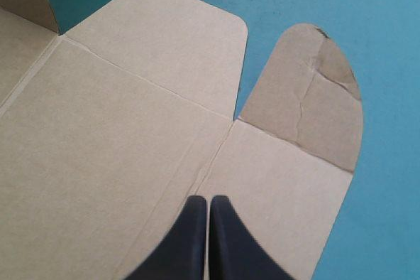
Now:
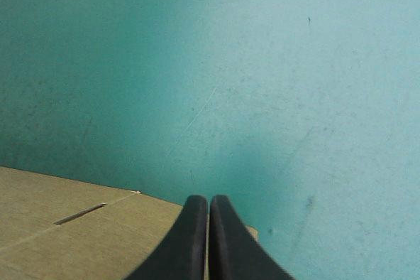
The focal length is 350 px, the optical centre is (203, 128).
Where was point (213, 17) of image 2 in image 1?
out of view
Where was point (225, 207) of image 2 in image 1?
on the gripper
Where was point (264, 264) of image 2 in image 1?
on the gripper
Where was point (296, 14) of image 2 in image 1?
out of view
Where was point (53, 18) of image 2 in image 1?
out of view
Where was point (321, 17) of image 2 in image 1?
out of view
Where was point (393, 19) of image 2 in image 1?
out of view
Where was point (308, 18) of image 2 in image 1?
out of view
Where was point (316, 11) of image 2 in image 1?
out of view
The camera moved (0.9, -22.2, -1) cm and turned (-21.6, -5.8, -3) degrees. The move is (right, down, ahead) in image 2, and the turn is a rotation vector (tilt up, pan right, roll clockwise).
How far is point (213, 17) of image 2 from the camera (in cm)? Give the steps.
Same point in image 1: out of view, so can't triangulate
Depth by eye: about 29.4 cm
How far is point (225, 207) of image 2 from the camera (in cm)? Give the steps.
Same point in image 1: it moves with the camera, so can't triangulate
Depth by eye: about 10.8 cm
